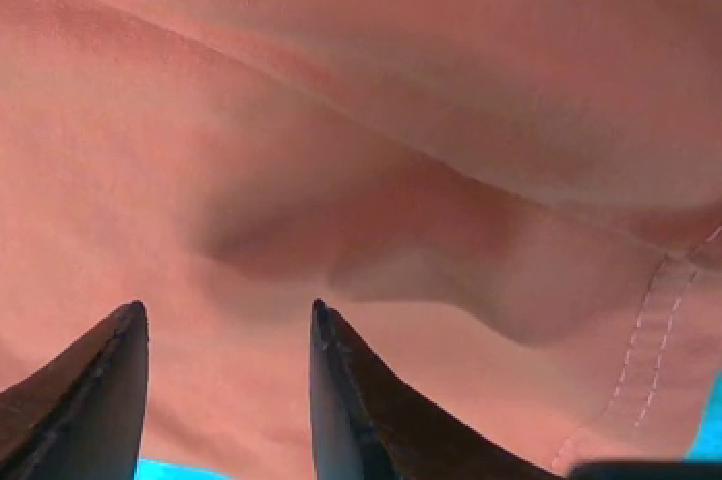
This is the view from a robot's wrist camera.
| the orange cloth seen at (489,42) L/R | Right. |
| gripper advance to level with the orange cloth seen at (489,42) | 0.9 centimeters. |
